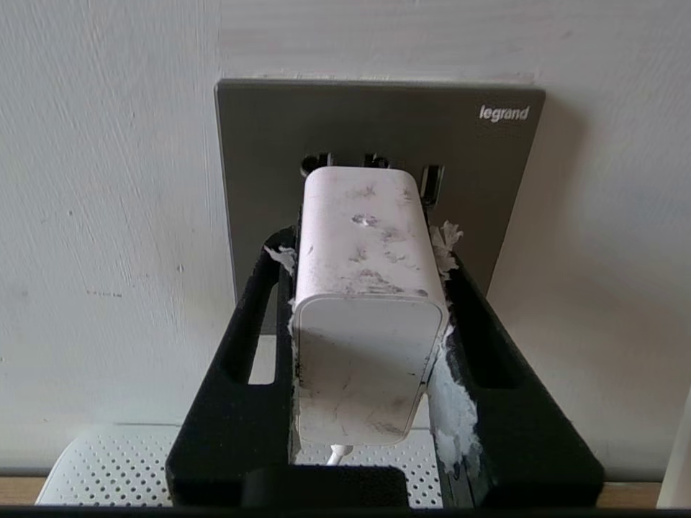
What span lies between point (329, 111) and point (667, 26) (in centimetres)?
8.9

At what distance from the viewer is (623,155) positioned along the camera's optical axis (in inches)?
5.63

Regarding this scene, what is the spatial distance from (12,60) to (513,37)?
0.134m

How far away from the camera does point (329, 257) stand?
9.2cm

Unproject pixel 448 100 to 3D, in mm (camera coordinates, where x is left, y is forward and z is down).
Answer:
(-27, 125, -42)

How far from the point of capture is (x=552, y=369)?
7.33 inches

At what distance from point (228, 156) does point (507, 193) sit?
3.17 inches

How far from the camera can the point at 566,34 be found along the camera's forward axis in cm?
12.5

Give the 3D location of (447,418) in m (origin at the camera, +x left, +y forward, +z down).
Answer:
(-0.019, 0.086, 0.029)

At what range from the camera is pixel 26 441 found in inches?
7.79

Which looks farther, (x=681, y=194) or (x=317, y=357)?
(x=681, y=194)

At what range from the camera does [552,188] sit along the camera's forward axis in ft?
0.483

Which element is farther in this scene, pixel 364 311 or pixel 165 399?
pixel 165 399

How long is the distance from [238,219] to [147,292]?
0.049 metres

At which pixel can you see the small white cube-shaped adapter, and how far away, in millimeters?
[365, 288], 86 millimeters

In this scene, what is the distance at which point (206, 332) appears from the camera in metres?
0.171

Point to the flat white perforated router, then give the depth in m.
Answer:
[106,460], 0.184 m

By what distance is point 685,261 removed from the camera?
16.4cm

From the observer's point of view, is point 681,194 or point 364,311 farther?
point 681,194
